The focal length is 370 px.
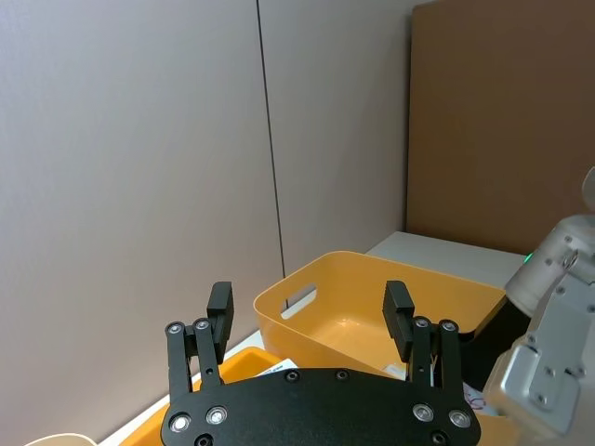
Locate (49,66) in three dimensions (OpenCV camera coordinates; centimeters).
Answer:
(-21.8, -14.0, 31.9)

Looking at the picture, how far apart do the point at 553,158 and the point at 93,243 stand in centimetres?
78.3

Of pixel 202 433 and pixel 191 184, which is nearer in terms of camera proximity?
pixel 202 433

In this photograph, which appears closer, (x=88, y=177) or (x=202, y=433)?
(x=202, y=433)

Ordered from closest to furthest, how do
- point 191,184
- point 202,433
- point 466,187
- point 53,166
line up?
point 202,433 → point 53,166 → point 191,184 → point 466,187

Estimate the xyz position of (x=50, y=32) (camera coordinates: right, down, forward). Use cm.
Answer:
(-21.4, -16.8, 31.6)

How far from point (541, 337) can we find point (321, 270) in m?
0.361

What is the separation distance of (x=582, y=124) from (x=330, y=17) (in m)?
0.486

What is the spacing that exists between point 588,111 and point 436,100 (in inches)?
10.83

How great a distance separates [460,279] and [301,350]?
0.225 meters

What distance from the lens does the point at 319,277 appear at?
1.893 feet

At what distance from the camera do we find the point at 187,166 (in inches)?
17.51

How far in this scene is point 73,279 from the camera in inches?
14.37

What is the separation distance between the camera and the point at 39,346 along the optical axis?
35.0 centimetres

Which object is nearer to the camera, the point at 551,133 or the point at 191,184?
the point at 191,184

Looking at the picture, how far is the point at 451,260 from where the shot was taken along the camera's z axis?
30.60 inches

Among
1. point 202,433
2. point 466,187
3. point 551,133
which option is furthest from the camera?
point 466,187

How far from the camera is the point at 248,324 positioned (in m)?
0.576

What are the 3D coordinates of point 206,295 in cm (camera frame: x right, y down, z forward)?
(-12.3, 9.7, 50.2)

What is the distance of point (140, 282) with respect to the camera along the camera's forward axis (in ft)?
1.385

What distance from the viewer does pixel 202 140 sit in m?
0.455

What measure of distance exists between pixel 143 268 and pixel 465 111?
702mm

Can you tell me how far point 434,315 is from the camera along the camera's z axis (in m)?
0.497
